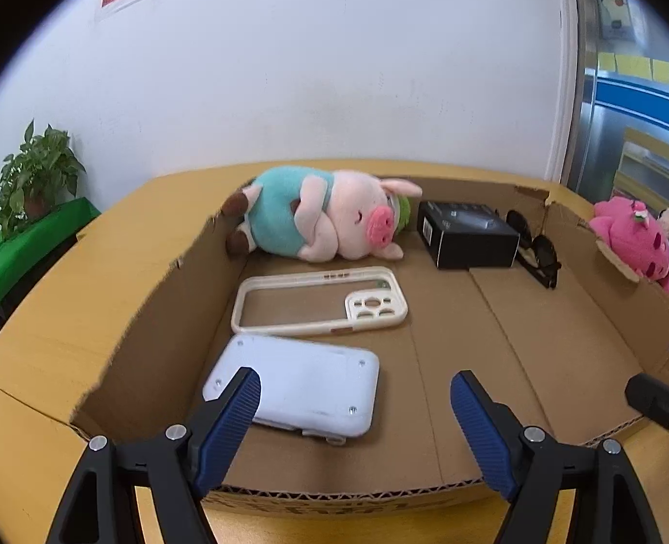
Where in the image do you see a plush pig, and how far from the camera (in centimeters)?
(314, 219), 28.7 centimeters

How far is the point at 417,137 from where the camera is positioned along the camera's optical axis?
0.766m

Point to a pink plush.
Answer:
(639,240)

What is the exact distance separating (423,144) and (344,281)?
65.7cm

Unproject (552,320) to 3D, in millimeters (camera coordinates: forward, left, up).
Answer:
(242, -221, -47)

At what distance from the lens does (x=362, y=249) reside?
312 mm

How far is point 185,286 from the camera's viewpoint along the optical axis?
196 mm

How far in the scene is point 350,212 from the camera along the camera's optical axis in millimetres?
294

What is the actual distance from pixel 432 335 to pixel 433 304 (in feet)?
0.137

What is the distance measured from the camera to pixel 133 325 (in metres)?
0.136

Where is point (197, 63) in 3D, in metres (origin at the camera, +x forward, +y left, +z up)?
(0.624, 0.394, 0.589)

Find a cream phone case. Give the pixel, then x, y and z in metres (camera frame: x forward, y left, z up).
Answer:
(319, 299), at (0.277, 0.014, -0.025)

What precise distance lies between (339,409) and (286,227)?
0.629ft

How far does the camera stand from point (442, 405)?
0.597 feet

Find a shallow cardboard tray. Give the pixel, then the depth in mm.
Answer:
(547, 333), 229 mm

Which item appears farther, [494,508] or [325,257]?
[325,257]

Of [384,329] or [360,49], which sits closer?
[384,329]

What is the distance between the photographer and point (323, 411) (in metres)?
0.157

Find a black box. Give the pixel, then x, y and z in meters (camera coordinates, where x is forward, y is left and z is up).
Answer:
(467, 235), at (0.300, -0.143, 0.041)

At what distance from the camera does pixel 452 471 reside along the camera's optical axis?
0.140 meters

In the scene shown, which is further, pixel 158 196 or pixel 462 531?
pixel 158 196

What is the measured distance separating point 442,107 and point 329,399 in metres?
0.830
